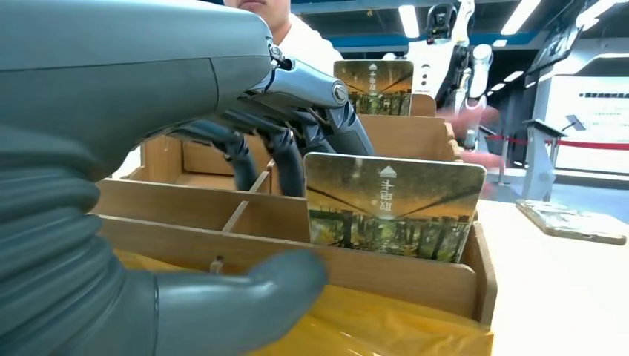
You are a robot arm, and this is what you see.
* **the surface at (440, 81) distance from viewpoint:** 7ft
